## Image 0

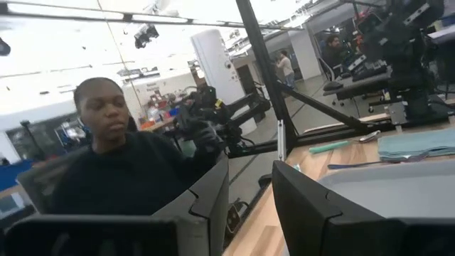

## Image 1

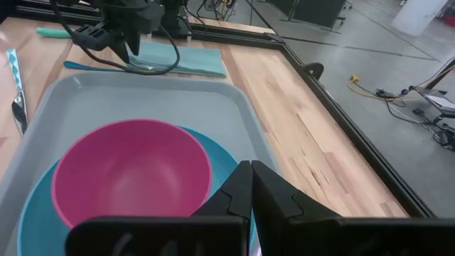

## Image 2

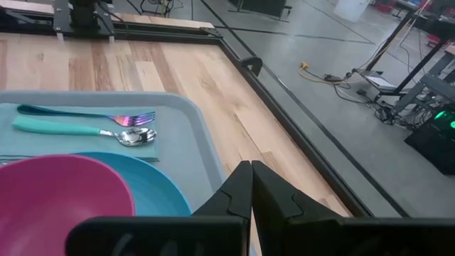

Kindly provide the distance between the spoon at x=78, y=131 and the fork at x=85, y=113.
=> 1.9 in
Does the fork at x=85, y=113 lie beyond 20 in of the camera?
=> No
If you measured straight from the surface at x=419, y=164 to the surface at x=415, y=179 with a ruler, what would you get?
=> 11.2 in
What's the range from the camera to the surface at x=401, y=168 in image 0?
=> 17.3 in
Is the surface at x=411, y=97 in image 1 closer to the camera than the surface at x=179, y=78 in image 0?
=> Yes
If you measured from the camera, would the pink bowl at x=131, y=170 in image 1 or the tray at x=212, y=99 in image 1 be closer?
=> The pink bowl
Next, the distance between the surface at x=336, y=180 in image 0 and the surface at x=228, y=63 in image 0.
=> 152.4 in
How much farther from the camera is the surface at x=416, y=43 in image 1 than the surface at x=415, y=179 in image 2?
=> 94.8 in
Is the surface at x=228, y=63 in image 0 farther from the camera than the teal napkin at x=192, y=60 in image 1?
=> Yes
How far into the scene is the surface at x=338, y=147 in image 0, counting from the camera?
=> 26.3 in
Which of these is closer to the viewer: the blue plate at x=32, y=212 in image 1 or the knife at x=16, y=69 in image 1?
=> The blue plate
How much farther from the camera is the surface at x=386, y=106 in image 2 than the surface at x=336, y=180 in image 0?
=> 93.4 in
